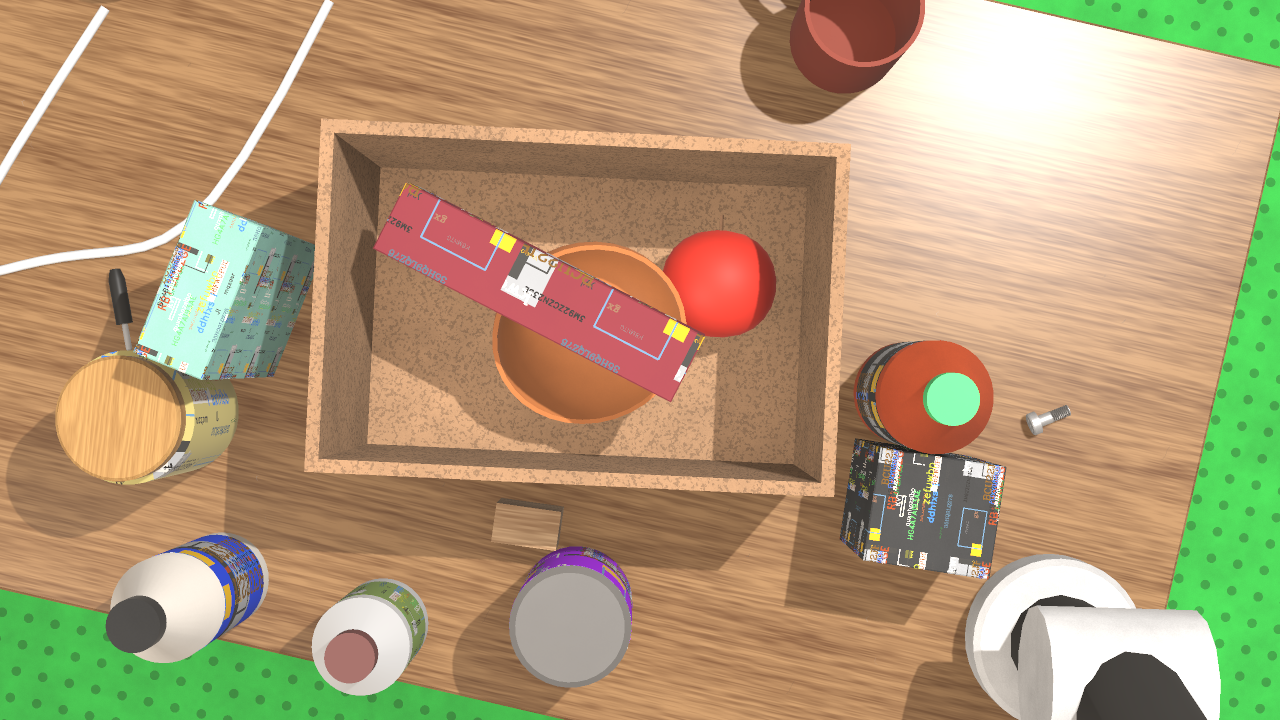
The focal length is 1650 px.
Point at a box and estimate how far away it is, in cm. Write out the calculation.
Position in the image: (922, 509)
Edge pixels: (913, 567), (930, 454)
Span in the image = √((930 - 913)² + (567 - 454)²) = 114 px
Actual span ≈ 6.8 cm
Distance from the camera = focal length × actual span / span in the image = 1650 × 6.8 / 114 = 98.4 cm
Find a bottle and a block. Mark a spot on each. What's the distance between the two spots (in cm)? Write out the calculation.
Bottle: at (924, 395), depth ≈ 93.8 cm
Block: at (527, 524), depth ≈ 106.2 cm
Offset across the image ≈ 25.0 cm
Depth offset = 106.2 - 93.8 = 12.4 cm
Straight-line distance = √(offset across the image² + depth offset²) = √(25.0² + 12.4²) = 27.9 cm
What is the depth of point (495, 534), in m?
1.062
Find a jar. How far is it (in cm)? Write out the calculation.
Position in the image: (143, 419)
Edge pixels: (125, 484), (162, 364)
Span in the image = √((162 - 125)² + (484 - 364)²) = 126 px
Actual span ≈ 7.4 cm
Distance from the camera = focal length × actual span / span in the image = 1650 × 7.4 / 126 = 96.9 cm
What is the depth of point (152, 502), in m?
1.101
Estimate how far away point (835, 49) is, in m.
1.097
